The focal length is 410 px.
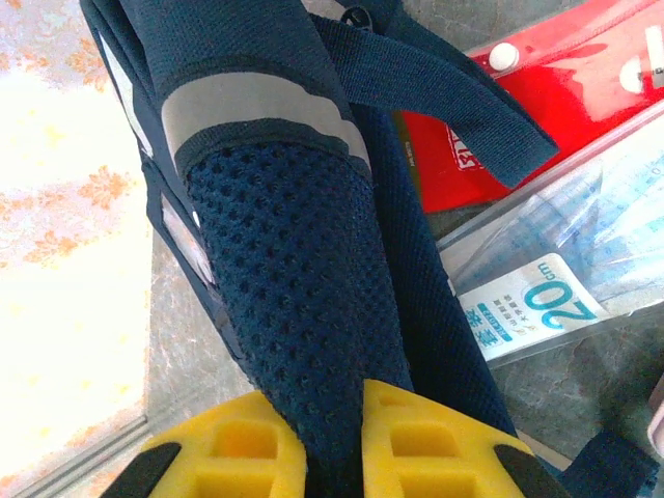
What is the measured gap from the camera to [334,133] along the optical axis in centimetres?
8.5

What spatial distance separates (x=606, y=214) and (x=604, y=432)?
130 mm

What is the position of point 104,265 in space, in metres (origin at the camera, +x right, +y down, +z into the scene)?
(-0.305, 0.026, 0.529)

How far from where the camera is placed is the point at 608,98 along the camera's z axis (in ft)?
0.584

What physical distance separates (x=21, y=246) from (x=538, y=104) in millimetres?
504

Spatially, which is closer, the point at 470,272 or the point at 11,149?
the point at 470,272

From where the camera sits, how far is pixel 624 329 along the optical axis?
0.209m

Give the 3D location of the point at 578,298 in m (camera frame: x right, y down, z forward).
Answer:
(0.129, 0.028, 0.215)

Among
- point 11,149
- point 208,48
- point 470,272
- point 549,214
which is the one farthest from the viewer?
point 11,149

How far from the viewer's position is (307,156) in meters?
0.078

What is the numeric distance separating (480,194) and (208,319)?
0.368 m

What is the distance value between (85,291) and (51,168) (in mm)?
188

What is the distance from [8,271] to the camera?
0.439 m

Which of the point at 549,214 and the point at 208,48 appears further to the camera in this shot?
the point at 549,214

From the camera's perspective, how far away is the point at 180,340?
557mm

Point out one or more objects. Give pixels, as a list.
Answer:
- mesh strap [292, 280]

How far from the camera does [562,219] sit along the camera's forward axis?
8.08 inches

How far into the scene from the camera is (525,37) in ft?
0.629
